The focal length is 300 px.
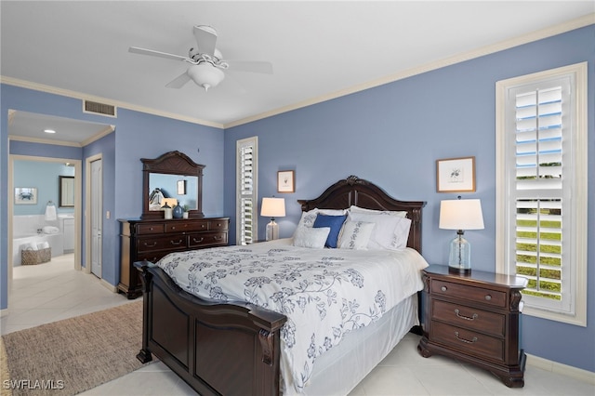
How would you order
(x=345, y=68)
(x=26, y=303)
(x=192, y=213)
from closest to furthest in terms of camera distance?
(x=345, y=68) < (x=26, y=303) < (x=192, y=213)

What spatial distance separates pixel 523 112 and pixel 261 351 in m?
2.93

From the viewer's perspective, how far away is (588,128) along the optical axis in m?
2.33

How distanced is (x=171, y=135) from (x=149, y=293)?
332 centimetres

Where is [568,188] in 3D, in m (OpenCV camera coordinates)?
(2.22, -0.08, 2.42)

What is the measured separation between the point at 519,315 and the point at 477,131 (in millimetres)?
1677

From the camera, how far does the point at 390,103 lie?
352 cm

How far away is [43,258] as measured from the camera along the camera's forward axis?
6.61 metres

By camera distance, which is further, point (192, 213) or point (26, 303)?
point (192, 213)

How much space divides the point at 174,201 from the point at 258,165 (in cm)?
160

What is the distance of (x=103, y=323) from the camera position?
3.40 m

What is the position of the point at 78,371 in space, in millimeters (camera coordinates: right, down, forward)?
(-1830, 1449, 2469)

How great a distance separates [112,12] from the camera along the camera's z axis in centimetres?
232

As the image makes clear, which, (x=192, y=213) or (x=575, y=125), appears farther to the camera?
(x=192, y=213)

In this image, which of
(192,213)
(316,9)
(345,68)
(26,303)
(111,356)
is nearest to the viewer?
(316,9)

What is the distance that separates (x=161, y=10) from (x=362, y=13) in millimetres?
1568

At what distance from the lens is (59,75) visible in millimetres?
3488

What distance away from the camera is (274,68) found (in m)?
3.30

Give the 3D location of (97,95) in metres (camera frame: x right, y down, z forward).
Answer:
(-2.82, -1.45, 4.16)

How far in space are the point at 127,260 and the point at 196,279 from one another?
2.84 metres

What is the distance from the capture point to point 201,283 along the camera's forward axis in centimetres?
210

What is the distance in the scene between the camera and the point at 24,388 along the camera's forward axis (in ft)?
7.30

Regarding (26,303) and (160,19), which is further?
(26,303)
